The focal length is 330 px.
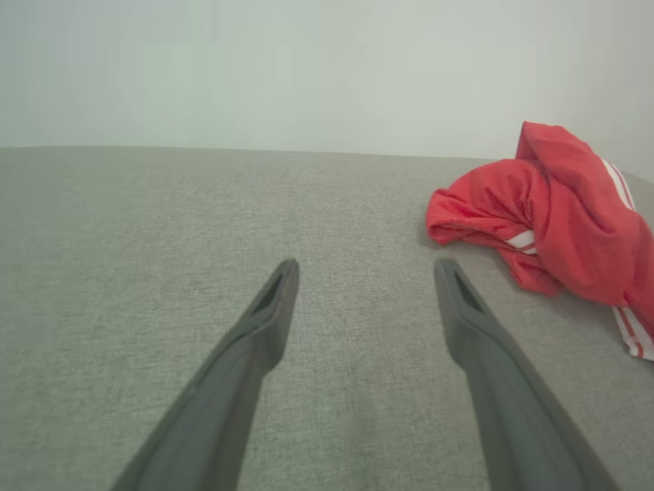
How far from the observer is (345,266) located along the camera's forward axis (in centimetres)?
24.0

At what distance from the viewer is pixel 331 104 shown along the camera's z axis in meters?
0.582

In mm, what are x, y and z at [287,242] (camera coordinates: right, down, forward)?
(-29, -2, 257)

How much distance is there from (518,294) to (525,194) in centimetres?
7.6

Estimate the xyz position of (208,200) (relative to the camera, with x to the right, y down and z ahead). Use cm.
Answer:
(-10.2, -3.9, 30.0)

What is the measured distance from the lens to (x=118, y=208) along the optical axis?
0.284 meters

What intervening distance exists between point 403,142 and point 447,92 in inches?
4.63

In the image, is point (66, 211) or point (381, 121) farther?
point (381, 121)

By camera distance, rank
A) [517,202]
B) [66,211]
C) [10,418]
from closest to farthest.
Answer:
1. [10,418]
2. [517,202]
3. [66,211]

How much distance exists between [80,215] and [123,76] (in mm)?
351

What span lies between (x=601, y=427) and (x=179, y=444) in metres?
0.222

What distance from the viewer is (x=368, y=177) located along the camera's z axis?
0.370 meters

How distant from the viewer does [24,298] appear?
20.3 cm

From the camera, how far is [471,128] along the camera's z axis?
638 millimetres

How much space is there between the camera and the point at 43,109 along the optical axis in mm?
526

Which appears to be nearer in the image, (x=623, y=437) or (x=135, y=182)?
(x=623, y=437)

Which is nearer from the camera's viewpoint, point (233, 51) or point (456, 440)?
point (456, 440)

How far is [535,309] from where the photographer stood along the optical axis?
0.721ft

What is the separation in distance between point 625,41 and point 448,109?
0.386m

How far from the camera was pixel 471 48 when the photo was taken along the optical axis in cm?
56.0

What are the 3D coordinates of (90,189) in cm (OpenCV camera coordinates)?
(-21.0, -5.0, 31.1)

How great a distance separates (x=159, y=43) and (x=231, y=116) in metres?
0.134

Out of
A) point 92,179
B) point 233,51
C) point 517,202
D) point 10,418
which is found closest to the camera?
point 10,418
